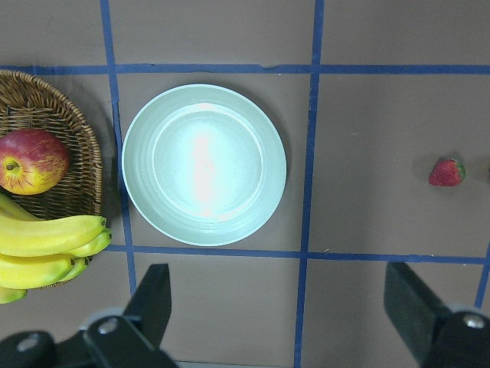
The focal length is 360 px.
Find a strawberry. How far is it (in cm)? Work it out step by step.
Position in the image: (448, 172)
Edge pixels: (447, 159), (447, 185)
Size in the image = 185 - 159 = 26 px
True size ≈ 3.0 cm
Depth = focal length · true size / size in the image = 360 · 3.0 / 26 = 41.5 cm
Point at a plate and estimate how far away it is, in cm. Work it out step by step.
Position in the image: (204, 157)
Edge pixels: (122, 165), (285, 165)
Size in the image = 285 - 122 = 163 px
True size ≈ 19.6 cm
Depth = focal length · true size / size in the image = 360 · 19.6 / 163 = 43.3 cm
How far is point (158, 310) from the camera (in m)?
0.13
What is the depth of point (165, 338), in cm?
53.6
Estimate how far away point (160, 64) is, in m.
0.42
